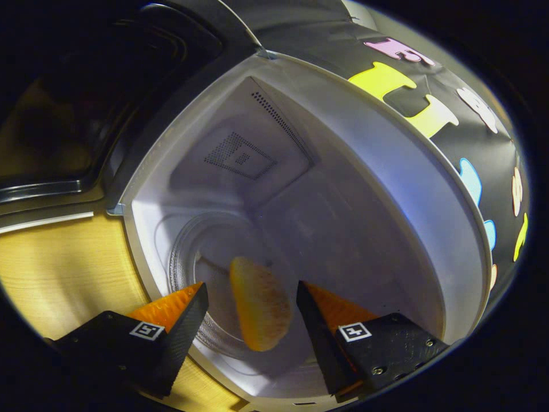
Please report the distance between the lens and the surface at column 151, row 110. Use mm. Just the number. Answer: 93
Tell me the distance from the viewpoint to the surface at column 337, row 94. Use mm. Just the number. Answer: 69
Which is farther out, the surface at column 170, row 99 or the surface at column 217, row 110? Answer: surface at column 217, row 110
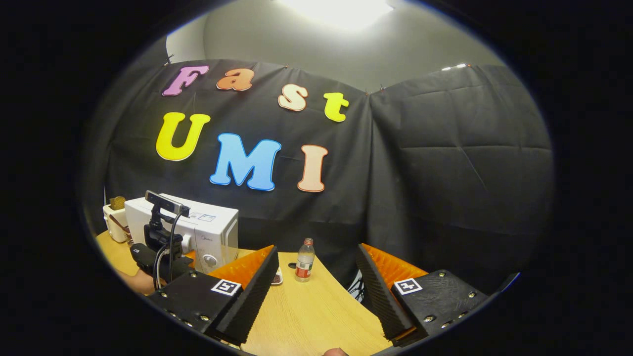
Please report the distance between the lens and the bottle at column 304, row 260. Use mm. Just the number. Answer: 488
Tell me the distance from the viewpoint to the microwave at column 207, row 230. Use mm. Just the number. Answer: 334
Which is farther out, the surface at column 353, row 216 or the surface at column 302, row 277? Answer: surface at column 353, row 216
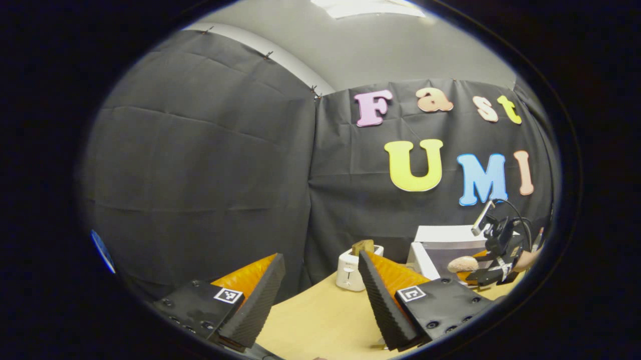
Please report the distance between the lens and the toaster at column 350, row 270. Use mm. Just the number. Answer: 488
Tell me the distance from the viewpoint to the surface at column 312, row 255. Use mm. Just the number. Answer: 973
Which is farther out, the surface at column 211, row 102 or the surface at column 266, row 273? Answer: surface at column 211, row 102
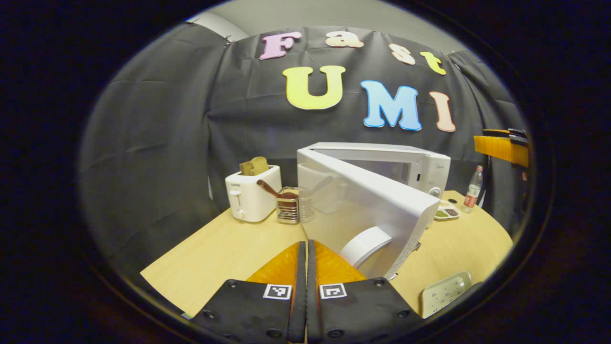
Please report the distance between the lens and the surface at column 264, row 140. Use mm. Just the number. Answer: 782
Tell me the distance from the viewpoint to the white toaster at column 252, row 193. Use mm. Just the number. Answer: 453
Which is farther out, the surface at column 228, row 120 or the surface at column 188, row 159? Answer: surface at column 228, row 120
